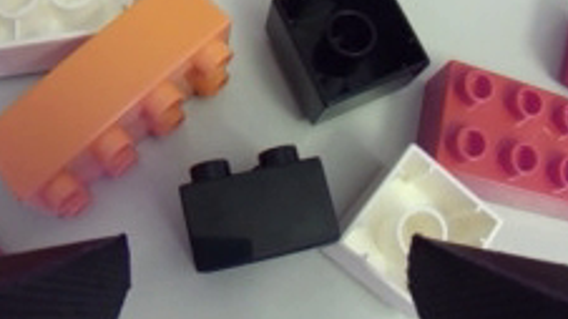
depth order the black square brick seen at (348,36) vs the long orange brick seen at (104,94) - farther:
The black square brick.
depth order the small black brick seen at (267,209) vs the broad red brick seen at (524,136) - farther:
The broad red brick.
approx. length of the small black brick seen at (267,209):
3.2 cm.
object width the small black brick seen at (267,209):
2.0 cm.
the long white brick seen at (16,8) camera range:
13.7 cm.
